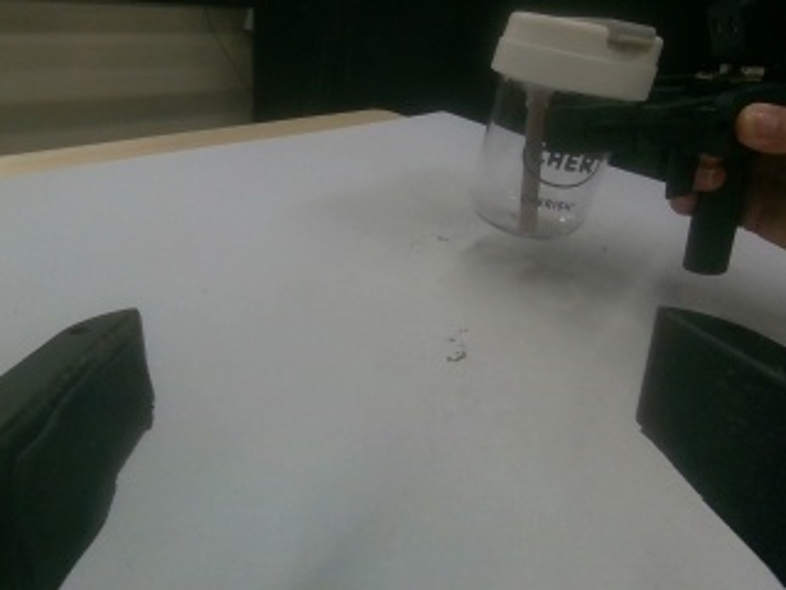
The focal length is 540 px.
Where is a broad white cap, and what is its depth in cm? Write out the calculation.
Position in the image: (588, 55)
Endpoints: (501, 42), (653, 66)
Size in pixels = sqrt((653 - 501)^2 + (66 - 42)^2) = 154 px
Physical size: about 7.4 cm
Depth = focal length * physical size / size in pixels = 540 * 7.4 / 154 = 25.9 cm
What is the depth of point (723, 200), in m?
0.290
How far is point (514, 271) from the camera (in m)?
0.340
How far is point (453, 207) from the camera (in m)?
0.415
